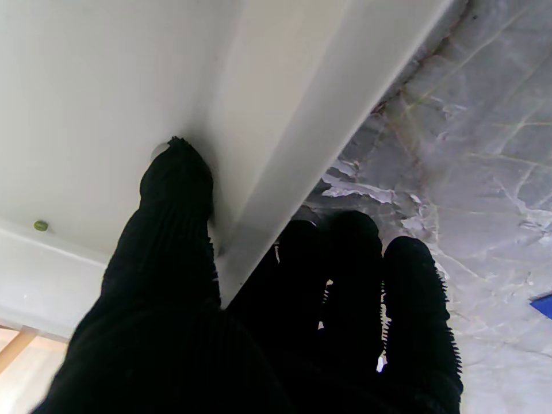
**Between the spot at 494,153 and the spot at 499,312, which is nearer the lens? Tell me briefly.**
The spot at 494,153, by the look of it.

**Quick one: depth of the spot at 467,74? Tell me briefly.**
About 0.082 meters from the camera.

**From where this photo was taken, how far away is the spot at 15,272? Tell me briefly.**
It's roughly 0.161 meters from the lens.

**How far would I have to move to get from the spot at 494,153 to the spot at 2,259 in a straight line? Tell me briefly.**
0.227 meters or so.

